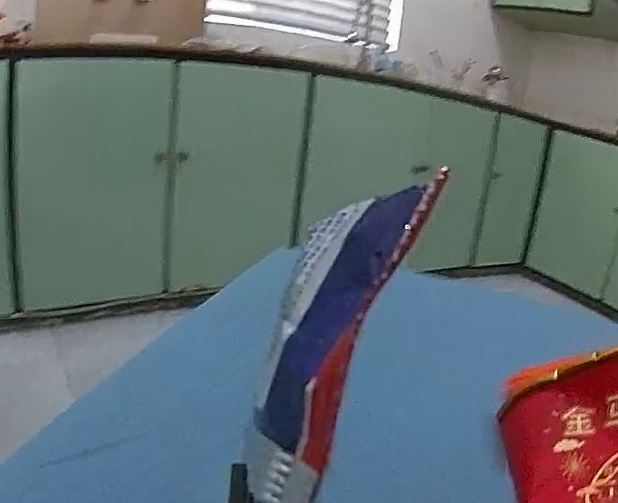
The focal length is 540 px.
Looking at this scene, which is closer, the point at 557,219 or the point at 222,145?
the point at 222,145

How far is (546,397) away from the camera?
0.145 m

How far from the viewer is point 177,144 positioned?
4.732 feet

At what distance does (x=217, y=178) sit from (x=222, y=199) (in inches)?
2.66

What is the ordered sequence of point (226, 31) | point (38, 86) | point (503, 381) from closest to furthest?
1. point (503, 381)
2. point (38, 86)
3. point (226, 31)

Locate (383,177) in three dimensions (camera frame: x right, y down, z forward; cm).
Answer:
(26.0, -26.2, 187.7)

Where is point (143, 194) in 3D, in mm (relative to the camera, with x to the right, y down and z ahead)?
(-444, -163, 1429)

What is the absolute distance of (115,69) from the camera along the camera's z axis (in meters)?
1.284

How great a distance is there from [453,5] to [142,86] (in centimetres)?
187.7

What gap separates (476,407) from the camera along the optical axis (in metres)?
0.328

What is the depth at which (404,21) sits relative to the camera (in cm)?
240.3

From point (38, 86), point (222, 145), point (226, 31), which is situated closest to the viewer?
point (38, 86)

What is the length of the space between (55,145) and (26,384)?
1.960ft

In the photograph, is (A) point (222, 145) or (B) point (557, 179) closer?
(A) point (222, 145)

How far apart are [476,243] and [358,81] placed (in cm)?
95.8

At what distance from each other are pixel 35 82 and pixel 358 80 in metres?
0.979

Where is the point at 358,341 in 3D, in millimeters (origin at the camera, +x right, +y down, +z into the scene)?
(37, 66, 397)

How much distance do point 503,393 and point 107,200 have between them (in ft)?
4.093

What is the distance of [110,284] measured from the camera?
145.1 cm

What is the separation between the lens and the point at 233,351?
35.9 cm

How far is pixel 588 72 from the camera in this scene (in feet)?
8.780

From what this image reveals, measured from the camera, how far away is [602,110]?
8.613ft

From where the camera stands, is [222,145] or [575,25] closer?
[222,145]
